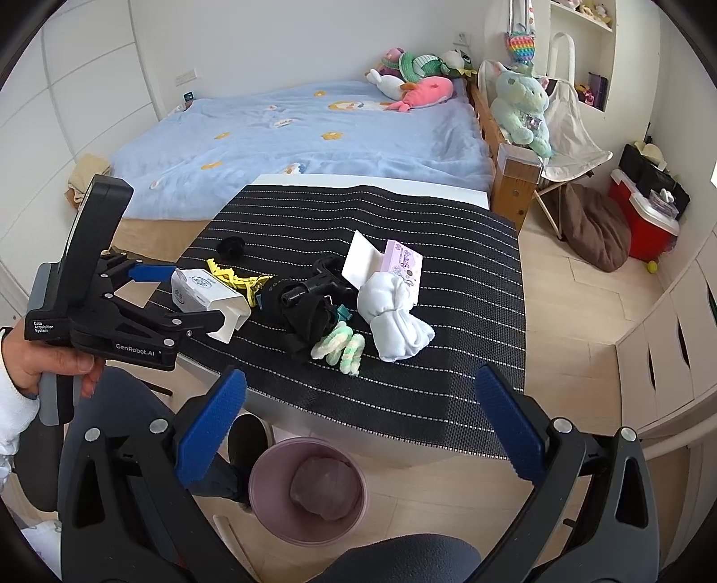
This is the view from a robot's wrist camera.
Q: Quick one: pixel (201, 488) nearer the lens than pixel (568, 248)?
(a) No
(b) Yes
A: b
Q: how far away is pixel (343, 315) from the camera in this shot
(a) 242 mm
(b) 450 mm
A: a
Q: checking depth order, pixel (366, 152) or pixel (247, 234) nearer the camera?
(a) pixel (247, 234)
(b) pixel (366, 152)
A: a
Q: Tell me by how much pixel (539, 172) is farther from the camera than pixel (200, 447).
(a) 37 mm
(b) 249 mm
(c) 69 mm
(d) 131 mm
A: b
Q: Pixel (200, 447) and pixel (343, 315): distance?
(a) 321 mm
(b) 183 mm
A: b
